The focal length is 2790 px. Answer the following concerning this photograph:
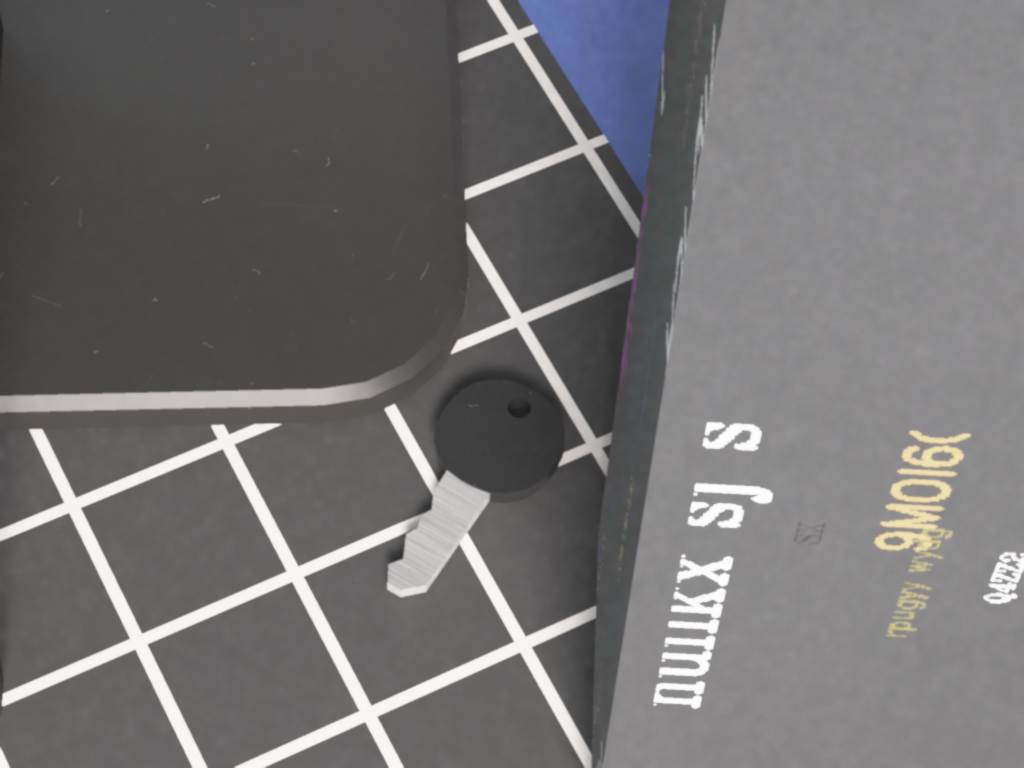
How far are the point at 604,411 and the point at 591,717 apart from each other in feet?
0.189

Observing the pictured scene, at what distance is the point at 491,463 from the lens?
471mm

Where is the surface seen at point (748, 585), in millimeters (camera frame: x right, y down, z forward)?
(30, 26, 358)

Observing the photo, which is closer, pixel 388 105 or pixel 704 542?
pixel 704 542

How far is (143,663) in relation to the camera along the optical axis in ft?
1.488

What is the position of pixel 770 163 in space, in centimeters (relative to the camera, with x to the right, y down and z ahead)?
(2.6, -2.2, 27.8)

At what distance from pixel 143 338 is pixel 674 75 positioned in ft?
0.556

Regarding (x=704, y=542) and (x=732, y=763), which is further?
(x=732, y=763)

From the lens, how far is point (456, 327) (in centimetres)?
48.0

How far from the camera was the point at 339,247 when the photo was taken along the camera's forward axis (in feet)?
1.589

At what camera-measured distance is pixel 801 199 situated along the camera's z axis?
0.283m

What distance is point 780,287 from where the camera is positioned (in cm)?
29.7

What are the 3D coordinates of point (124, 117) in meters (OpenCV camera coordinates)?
(-0.069, -0.048, 0.497)

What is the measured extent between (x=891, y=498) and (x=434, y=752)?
13.3 centimetres

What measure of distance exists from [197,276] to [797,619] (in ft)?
0.509

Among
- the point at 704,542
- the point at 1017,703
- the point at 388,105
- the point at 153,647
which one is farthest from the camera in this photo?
the point at 388,105

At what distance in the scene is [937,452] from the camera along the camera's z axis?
32.6 cm

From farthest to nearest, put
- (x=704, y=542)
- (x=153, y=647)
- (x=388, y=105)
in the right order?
(x=388, y=105), (x=153, y=647), (x=704, y=542)

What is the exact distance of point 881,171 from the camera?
27.8 centimetres

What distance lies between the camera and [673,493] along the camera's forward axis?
0.337 metres

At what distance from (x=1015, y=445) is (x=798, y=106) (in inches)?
2.80

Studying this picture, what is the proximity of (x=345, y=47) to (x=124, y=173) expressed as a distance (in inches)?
1.88
